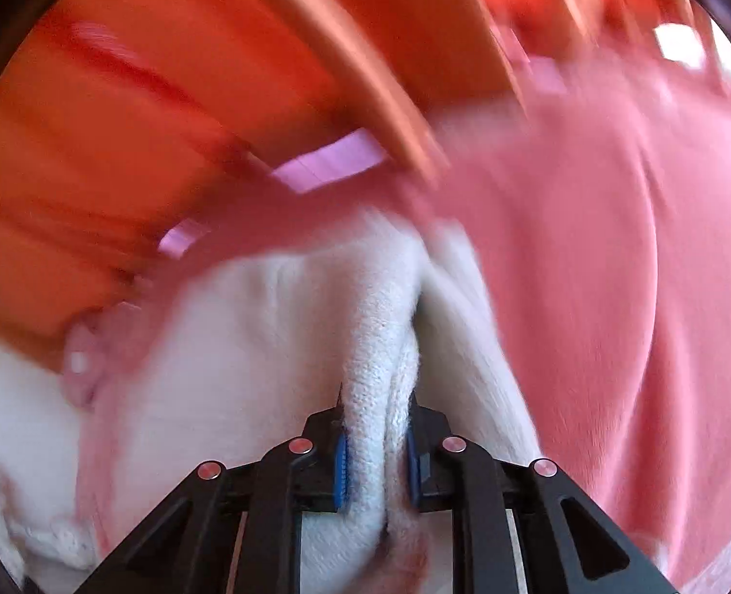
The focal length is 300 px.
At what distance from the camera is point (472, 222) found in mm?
218

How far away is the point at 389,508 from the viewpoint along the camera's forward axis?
0.08m

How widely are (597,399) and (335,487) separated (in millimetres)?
158

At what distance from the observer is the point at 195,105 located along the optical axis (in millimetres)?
253

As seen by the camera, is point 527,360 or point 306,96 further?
point 306,96

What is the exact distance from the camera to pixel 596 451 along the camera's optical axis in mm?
116

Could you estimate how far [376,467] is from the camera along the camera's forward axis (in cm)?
7.8

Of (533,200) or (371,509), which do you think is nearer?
(371,509)

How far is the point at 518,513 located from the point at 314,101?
1.118ft

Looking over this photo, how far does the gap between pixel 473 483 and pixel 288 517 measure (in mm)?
45

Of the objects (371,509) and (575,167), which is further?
(575,167)

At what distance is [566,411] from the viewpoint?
0.14m

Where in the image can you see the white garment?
(276, 356)

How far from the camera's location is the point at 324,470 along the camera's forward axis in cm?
7.0

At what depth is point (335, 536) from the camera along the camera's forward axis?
7.1 centimetres

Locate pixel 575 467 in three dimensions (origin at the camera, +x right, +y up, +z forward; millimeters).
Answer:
(120, -97, 119)

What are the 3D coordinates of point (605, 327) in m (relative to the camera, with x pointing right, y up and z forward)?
(0.151, -0.017, 0.143)

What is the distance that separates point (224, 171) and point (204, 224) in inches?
4.20
